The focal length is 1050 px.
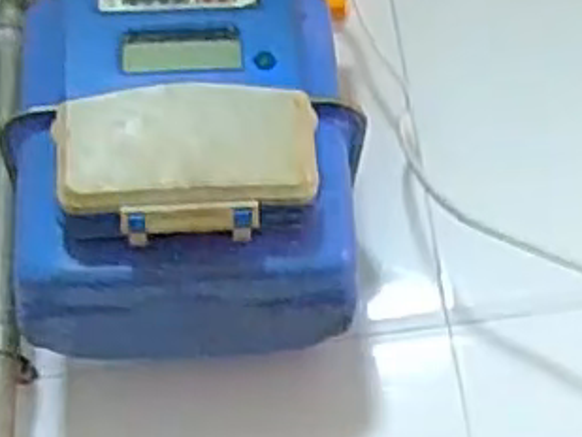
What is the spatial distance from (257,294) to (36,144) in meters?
0.135

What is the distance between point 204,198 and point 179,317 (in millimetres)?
88

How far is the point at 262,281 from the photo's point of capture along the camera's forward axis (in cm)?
53.3

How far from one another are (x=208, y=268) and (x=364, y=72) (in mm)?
255

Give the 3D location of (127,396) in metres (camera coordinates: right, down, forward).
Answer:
(-0.103, 0.111, 0.651)

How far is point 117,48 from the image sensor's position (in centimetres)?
52.7

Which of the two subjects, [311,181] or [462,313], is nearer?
[311,181]

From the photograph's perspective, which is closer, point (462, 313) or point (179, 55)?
point (179, 55)

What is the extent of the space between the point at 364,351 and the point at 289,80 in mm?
197

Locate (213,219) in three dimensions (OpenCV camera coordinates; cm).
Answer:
(-3.7, 0.0, 49.7)

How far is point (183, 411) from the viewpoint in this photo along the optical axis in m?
0.648

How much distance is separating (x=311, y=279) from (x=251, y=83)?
10.3 cm

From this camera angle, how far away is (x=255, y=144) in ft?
1.645

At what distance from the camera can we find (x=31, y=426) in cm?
64.3

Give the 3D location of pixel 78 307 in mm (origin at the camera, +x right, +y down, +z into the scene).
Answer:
(-110, 46, 536)

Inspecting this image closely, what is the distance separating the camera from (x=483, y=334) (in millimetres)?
641

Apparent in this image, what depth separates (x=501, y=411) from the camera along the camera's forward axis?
0.614 m

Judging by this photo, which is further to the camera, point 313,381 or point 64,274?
point 313,381

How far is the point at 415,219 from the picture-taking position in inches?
26.74

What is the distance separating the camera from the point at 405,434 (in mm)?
620

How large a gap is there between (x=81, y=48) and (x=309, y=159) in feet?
0.423
